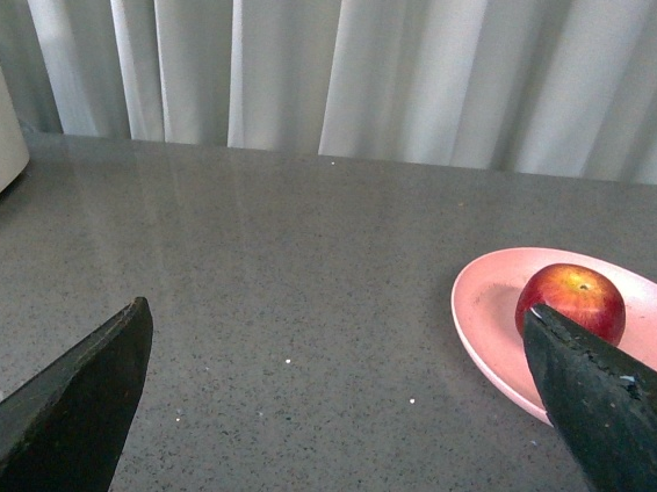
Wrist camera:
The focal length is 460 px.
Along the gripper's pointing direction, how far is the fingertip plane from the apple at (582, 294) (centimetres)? about 20.8 cm
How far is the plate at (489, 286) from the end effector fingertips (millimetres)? about 418 mm
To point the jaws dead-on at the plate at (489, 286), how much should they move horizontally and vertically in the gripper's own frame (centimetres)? right: 19.4 cm, down: 22.3 cm
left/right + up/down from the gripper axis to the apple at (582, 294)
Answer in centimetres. right: 22.3 cm, down: 16.3 cm
